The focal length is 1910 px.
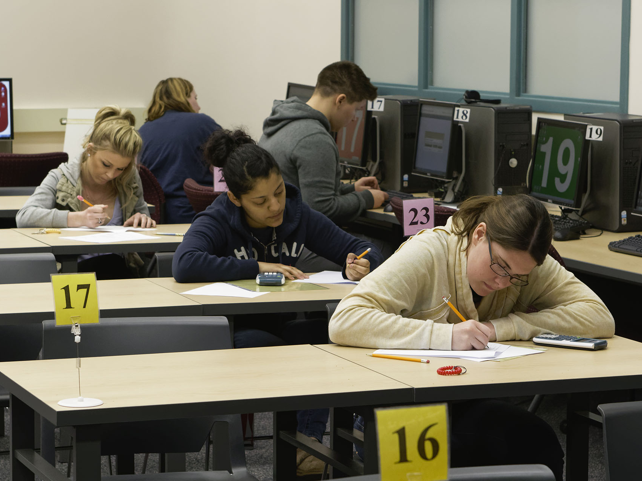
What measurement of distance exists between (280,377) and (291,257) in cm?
258

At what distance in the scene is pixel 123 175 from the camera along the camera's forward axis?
8019mm

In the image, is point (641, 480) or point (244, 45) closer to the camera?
point (641, 480)

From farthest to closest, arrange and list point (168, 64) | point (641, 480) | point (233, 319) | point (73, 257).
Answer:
point (168, 64) → point (73, 257) → point (233, 319) → point (641, 480)

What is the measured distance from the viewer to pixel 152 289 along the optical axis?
5.83 metres

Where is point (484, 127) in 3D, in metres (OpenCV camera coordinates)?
(0.75, -0.52, 8.85)

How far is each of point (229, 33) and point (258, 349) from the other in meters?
10.3

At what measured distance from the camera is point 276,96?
13564 mm

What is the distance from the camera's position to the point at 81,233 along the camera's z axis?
772 cm

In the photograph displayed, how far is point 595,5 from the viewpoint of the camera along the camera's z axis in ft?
30.1

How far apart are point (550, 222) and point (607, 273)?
6.58 ft

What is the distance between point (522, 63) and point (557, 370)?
610cm

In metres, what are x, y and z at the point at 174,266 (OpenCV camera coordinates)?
(-0.46, 0.08, 6.02)

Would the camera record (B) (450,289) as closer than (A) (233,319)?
Yes

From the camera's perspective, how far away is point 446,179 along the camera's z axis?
30.2 feet

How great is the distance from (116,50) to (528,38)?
659 cm

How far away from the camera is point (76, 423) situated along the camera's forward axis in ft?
11.0

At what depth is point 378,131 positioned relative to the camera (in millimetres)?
10343

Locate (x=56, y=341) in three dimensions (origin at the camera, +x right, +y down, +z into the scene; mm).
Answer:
(-606, 231, 4385)

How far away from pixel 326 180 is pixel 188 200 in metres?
1.54

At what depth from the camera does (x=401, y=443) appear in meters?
2.13

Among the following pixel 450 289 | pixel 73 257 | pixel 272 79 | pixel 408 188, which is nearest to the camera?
pixel 450 289

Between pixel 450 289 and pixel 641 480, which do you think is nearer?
pixel 641 480
